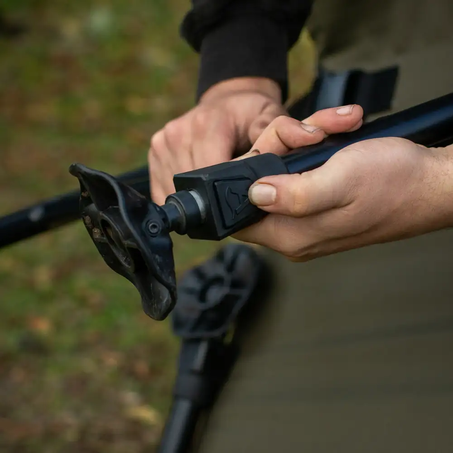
For the dark jacket cuff, the width is 80 millimetres.
